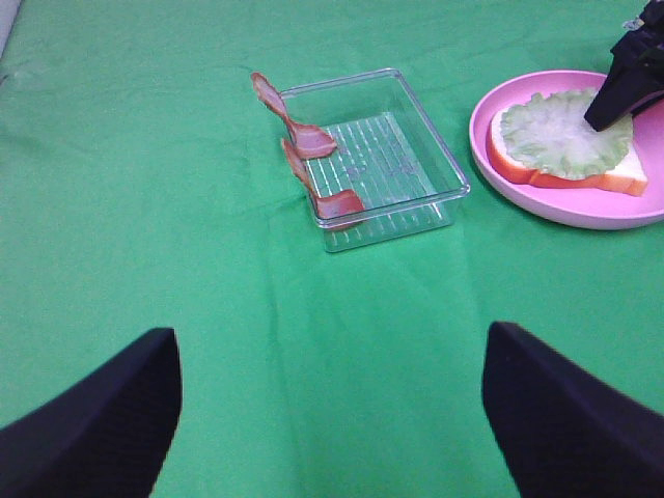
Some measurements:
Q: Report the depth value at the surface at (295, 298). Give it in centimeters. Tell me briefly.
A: 41.9 centimetres.
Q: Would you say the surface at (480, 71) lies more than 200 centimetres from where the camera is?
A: nope
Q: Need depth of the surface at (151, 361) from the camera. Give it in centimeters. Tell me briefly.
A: 10.2 centimetres or so.
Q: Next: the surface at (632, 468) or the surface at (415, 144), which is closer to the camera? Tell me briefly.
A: Should be the surface at (632, 468).
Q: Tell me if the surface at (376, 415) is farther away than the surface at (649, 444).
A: yep
